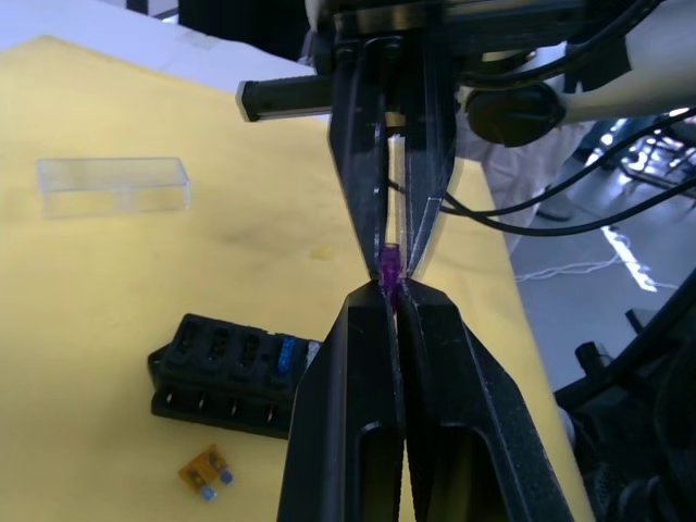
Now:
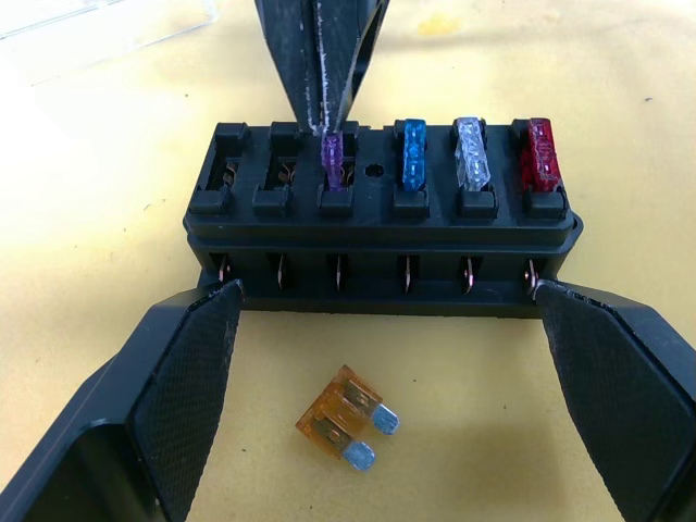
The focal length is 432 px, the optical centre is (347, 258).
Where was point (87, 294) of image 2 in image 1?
[66, 373]
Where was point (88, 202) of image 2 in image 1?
[77, 313]
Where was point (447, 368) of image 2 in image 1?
[266, 456]
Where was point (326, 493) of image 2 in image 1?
[185, 510]
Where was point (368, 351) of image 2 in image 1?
[227, 440]
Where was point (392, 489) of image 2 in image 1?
[220, 513]
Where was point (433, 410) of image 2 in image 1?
[253, 476]
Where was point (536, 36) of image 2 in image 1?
hidden
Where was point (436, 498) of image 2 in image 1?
[242, 521]
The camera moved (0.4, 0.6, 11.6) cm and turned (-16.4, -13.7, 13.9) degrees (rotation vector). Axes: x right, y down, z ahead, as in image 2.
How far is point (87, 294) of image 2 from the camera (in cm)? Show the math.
In image 1: (66, 373)
Lens distortion: small
With the camera's turn undone = (66, 373) rotated by (16.4, 13.7, -13.9) degrees = (220, 285)
Parallax in x = 220 - 87 = 133 px
Pixels from centre = 220 - 347 = -127 px
Depth = (focal length × move right - pixels from centre × move ahead) / parallax = (432 × 0.4 - (-127) × 11.6) / 133 = (172.8 - (-1473.2)) / 133 = 1646 / 133 = 12.4 cm
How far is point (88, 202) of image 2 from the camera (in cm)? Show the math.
In image 1: (77, 313)
Lens distortion: small
With the camera's turn undone = (77, 313) rotated by (16.4, 13.7, -13.9) degrees = (210, 235)
Parallax in x = 210 - 88 = 122 px
Pixels from centre = 210 - 347 = -137 px
Depth = (focal length × move right - pixels from centre × move ahead) / parallax = (432 × 0.4 - (-137) × 11.6) / 122 = (172.8 - (-1589.2)) / 122 = 1762 / 122 = 14.4 cm
